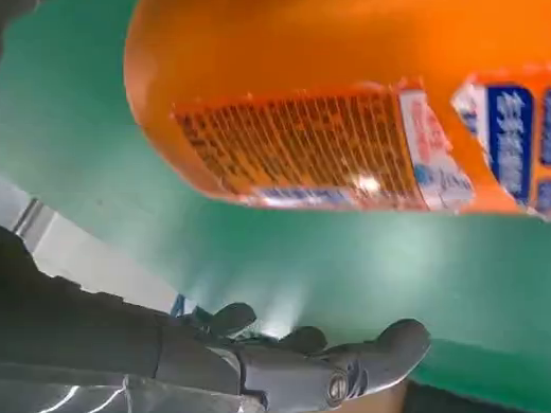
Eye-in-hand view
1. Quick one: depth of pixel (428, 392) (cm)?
73.3 centimetres from the camera.
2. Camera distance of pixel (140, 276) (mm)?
Somewhere near 1489 millimetres.
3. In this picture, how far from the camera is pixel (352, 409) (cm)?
Close to 72.0 centimetres.
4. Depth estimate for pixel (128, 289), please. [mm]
1450 millimetres, roughly.
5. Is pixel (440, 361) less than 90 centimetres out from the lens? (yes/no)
yes
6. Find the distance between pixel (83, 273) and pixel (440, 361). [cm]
About 104.5 centimetres apart.
